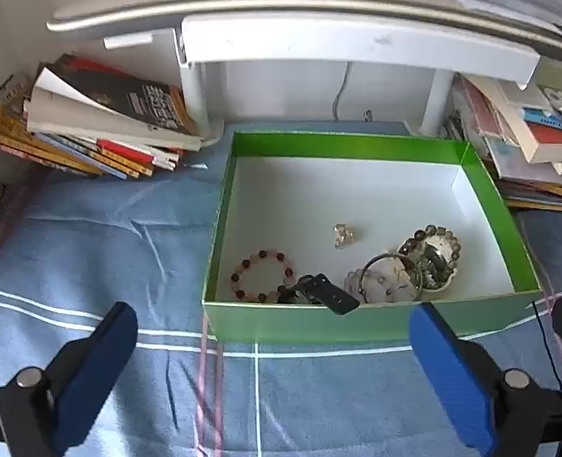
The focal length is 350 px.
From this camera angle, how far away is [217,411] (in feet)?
0.814

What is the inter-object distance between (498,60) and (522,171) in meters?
0.190

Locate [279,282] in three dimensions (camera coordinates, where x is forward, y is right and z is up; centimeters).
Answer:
(32.5, -0.1, -5.0)

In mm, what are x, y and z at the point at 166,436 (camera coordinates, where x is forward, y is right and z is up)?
(231, -87, -164)

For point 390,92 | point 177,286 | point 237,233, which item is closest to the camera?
point 177,286

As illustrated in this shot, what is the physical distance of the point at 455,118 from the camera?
19.84 inches

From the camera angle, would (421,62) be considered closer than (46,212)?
Yes

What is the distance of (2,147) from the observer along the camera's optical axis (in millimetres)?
344

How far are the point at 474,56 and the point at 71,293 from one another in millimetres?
398

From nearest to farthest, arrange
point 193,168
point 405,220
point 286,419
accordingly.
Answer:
point 286,419 < point 405,220 < point 193,168

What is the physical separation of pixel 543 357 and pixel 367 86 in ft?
1.464

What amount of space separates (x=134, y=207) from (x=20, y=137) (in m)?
0.195

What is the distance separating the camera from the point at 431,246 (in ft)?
1.029

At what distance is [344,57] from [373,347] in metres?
0.228

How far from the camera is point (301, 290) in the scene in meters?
0.240

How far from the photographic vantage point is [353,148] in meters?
0.374

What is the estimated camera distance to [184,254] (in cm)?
34.6

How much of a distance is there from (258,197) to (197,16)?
0.239m

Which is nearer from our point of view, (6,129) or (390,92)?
(6,129)

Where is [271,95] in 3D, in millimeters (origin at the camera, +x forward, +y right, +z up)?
(516, -14, 203)

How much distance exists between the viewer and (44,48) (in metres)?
0.395

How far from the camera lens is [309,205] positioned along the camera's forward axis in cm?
39.1

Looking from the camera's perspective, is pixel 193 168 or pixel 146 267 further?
pixel 193 168
